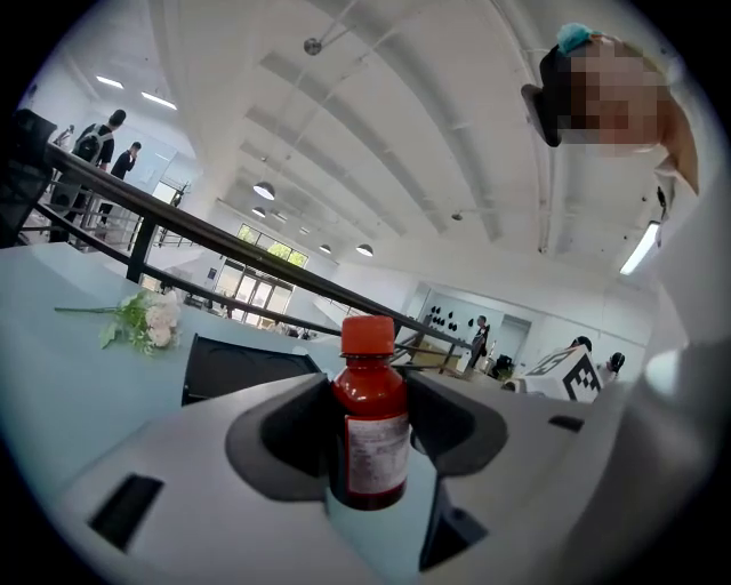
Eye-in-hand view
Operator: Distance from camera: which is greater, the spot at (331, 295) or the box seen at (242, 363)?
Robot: the spot at (331, 295)
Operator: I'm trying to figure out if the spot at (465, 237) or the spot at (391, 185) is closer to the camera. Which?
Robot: the spot at (391, 185)
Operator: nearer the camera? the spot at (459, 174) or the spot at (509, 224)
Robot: the spot at (459, 174)
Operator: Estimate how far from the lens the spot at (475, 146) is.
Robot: 6.1 feet
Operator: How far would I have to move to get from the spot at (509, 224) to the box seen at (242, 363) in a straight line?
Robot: 14.3 feet
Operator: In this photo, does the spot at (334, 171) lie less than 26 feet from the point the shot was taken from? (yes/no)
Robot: yes
